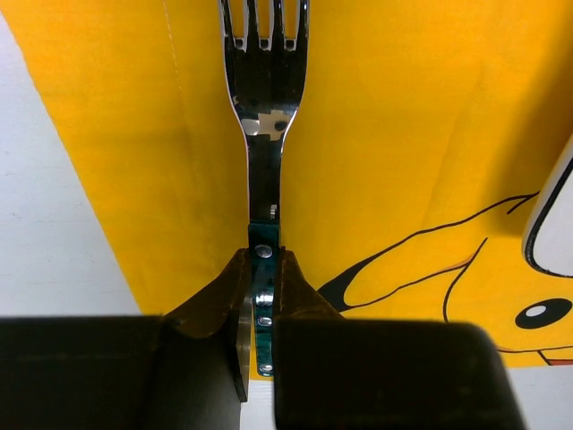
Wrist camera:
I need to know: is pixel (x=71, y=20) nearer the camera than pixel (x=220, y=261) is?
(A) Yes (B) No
(A) Yes
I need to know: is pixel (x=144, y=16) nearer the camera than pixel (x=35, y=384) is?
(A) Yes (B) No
(B) No
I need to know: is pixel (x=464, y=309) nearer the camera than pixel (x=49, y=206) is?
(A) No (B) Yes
(A) No
